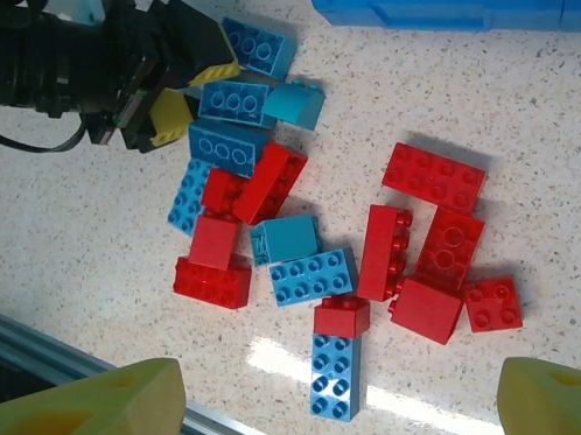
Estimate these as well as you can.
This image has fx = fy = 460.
<question>Moving the red lego at x=446, y=182 toward the long blue brick at x=327, y=274: is that a move to the left or to the right in this view?</question>
<answer>Left</answer>
<question>Picture-wise, does getting the red lego at x=446, y=182 to the long blue brick at x=327, y=274 require moving it down or up?</question>
<answer>Down</answer>
<question>Would the robot find the red lego at x=446, y=182 too wide for its fingers, which open to 7 cm?</question>
<answer>Nope</answer>
